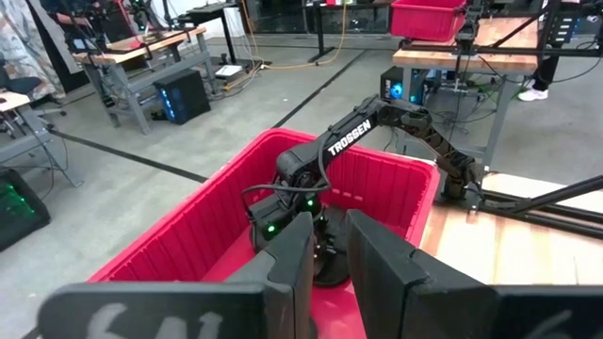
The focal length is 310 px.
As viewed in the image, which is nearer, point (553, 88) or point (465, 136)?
point (465, 136)

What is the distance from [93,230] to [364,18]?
4.763m

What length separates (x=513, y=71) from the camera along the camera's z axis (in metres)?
1.723

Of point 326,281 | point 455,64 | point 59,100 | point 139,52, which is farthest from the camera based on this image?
point 59,100

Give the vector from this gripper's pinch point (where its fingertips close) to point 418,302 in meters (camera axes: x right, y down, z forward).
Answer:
(0.010, 0.004, -0.057)

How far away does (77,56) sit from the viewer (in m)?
3.248

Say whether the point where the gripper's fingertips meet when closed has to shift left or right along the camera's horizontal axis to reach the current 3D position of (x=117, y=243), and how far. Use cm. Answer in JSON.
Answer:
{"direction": "left", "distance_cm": 127.6}

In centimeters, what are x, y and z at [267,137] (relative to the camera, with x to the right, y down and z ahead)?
(-9.6, -9.3, 80.1)

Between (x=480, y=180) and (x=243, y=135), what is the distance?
8.428 ft

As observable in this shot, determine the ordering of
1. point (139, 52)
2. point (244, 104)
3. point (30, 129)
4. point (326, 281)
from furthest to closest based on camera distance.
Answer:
1. point (244, 104)
2. point (139, 52)
3. point (30, 129)
4. point (326, 281)

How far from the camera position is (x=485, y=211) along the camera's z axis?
81.1cm

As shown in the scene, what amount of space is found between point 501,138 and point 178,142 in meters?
3.055

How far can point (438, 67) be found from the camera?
1914 millimetres

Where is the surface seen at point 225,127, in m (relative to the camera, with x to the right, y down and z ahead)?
(-0.846, -0.487, 3.309)

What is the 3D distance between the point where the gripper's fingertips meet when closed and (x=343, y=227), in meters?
0.638

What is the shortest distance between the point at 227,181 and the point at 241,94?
140.41 inches

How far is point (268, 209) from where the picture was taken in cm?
55.1

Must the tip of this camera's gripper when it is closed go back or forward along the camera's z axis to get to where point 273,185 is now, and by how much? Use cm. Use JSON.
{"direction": "forward", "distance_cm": 42.9}

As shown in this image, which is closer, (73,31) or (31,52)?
(73,31)

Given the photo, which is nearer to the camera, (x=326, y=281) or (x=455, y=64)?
(x=326, y=281)

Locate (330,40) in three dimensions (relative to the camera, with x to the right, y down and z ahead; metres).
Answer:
(0.467, -2.306, 5.327)

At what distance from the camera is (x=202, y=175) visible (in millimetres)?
2609

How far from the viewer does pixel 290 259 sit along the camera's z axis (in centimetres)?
6.8

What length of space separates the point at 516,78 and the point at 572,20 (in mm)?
570

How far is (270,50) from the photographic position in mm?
5571

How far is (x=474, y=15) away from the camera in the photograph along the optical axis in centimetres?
180.3

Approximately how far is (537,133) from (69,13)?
458.3cm
